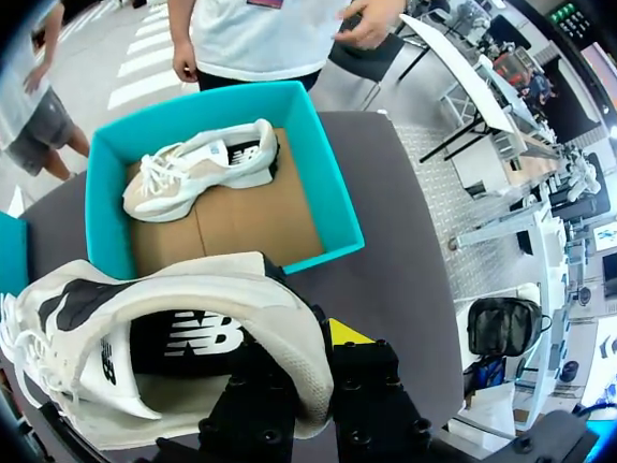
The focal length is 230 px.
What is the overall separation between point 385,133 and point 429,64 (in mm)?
3113

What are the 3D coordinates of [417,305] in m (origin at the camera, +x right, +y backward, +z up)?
(0.254, -0.462, -0.172)

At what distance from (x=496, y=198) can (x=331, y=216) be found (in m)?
2.68

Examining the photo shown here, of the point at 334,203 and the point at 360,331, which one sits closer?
the point at 334,203

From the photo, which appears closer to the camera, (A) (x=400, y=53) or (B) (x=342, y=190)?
(B) (x=342, y=190)

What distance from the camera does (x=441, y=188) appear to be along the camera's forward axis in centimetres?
165.5

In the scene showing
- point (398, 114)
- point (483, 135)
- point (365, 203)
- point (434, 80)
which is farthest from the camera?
point (434, 80)

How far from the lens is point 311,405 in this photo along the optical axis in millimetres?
66

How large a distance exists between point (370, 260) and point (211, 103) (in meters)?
0.42

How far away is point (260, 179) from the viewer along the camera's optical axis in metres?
0.40

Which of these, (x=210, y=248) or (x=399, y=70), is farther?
(x=399, y=70)

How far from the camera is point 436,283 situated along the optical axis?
489 mm

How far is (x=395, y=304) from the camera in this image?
17.54 inches

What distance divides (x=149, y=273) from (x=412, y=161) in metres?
1.82

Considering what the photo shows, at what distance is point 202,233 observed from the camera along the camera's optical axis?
1.205ft

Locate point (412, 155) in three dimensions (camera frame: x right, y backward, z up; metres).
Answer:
(0.848, -1.642, 0.631)

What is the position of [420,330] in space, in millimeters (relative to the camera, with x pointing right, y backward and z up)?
(263, -451, -233)

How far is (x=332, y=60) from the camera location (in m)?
1.07

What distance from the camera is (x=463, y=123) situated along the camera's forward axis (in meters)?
1.91

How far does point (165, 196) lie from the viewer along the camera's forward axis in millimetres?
298

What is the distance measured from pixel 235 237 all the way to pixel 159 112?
0.26 m

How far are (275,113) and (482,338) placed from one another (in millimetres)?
1315

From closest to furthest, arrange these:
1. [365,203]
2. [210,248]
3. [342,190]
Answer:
[342,190] → [210,248] → [365,203]
